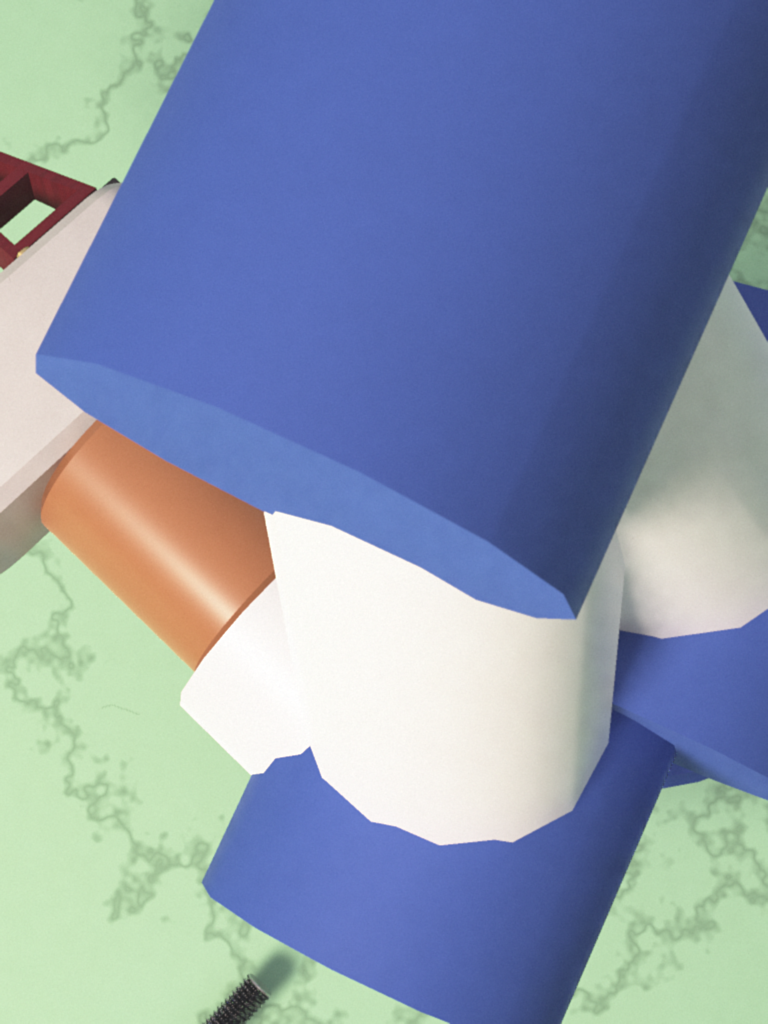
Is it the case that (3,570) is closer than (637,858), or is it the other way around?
(3,570)

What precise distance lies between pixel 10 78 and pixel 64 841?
0.30 metres

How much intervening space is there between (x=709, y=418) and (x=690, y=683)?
98mm

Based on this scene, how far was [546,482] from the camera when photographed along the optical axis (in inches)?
10.11

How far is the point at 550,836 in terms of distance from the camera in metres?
0.41

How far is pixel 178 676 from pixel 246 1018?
0.13 m

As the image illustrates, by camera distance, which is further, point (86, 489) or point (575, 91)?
point (86, 489)

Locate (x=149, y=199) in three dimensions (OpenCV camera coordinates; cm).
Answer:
(-3.8, -5.0, 26.6)

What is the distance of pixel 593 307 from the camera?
255 millimetres

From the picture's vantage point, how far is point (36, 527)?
0.48 m

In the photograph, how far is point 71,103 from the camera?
0.66m

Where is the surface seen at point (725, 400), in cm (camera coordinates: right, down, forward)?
(6.9, -2.2, 33.3)

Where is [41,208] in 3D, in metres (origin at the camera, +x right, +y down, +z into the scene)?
(-0.135, -0.119, 0.651)

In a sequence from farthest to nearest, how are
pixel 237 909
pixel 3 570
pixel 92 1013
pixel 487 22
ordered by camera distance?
pixel 92 1013, pixel 3 570, pixel 237 909, pixel 487 22

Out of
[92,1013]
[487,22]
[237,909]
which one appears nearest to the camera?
[487,22]

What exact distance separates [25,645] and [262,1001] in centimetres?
15.8

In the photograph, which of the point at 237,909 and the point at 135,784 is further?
the point at 135,784

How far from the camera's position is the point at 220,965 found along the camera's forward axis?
606 millimetres

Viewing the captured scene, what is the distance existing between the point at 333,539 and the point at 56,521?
6.32 inches

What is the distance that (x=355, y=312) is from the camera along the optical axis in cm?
24.4

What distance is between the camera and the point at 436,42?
251 mm

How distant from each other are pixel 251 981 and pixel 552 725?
0.851ft

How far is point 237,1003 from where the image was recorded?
1.930ft
